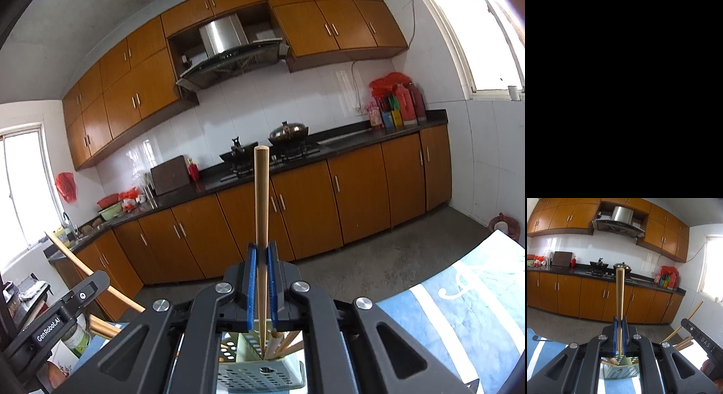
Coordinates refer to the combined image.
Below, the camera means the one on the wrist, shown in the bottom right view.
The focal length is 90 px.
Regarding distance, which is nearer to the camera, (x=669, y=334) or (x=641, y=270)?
(x=669, y=334)

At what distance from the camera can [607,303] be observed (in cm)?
140.3

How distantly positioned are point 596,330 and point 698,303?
73.65 inches

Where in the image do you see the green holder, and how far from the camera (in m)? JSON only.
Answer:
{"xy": [621, 369], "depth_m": 0.192}

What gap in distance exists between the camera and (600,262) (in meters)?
1.280

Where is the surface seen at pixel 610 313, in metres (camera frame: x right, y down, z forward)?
(-0.233, 0.287, 1.483)

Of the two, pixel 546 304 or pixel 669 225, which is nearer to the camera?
pixel 546 304

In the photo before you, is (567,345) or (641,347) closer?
(641,347)

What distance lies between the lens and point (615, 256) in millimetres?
1723

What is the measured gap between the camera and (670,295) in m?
1.622

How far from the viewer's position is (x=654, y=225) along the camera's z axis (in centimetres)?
129.2

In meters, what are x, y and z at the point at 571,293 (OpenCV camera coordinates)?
(-0.800, -0.045, 1.210)

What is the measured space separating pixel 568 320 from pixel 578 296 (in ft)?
1.549

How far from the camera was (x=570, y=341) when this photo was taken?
0.947 metres

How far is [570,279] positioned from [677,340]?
2134 millimetres

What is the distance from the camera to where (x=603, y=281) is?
1270 mm

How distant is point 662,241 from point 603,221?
43.96 inches

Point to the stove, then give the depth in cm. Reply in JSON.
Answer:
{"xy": [602, 273], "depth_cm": 143.7}

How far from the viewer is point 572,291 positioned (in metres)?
1.208
